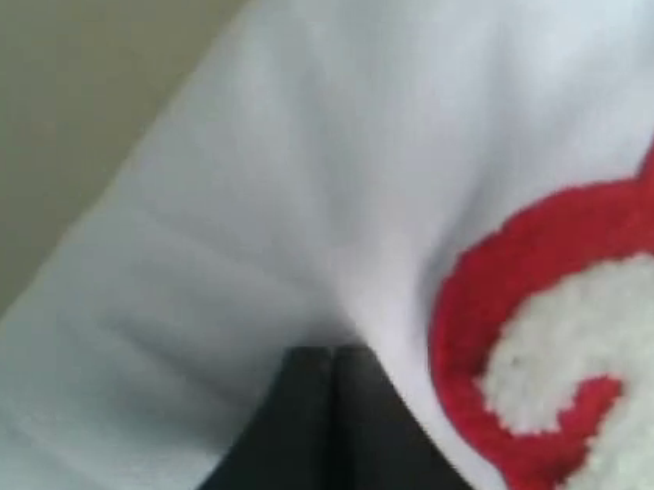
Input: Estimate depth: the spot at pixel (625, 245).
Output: 4.9 inches
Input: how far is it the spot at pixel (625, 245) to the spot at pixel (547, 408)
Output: 1.1 inches
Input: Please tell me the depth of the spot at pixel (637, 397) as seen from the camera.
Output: 5.0 inches
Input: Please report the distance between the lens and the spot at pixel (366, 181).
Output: 4.6 inches
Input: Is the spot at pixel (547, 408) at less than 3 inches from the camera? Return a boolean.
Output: false
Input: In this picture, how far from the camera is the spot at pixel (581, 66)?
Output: 4.5 inches
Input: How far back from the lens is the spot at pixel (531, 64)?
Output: 4.4 inches
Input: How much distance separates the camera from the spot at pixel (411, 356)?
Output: 5.0 inches
